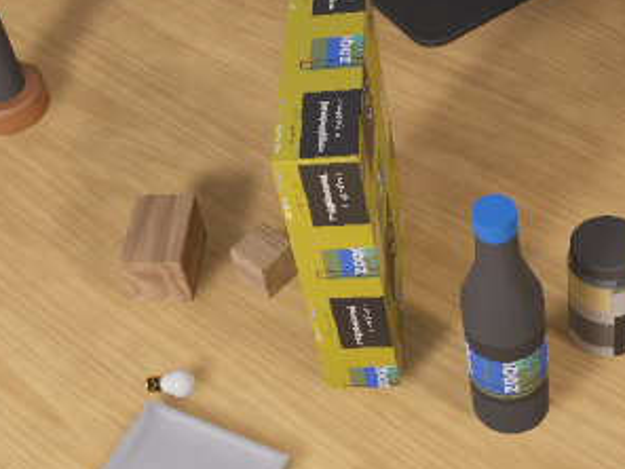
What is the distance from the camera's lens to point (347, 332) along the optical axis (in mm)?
1083

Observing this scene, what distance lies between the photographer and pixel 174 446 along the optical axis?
112.6 cm

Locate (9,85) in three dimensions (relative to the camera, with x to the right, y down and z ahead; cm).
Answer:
(-31.0, -15.2, 138.0)

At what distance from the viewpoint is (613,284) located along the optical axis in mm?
1052

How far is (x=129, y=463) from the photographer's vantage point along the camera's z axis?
3.679 feet

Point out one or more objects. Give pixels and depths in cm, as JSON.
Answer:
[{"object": "block", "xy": [163, 248], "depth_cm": 119.5}, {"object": "box", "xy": [341, 182], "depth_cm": 95.0}]

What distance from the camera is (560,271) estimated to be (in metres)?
1.188

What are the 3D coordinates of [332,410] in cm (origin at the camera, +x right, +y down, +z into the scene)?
(1.6, 14.4, 113.0)

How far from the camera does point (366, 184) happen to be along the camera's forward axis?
970 mm

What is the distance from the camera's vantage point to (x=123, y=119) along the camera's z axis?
1.396 m

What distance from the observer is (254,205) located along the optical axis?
4.232 ft

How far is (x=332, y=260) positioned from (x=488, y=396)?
164mm
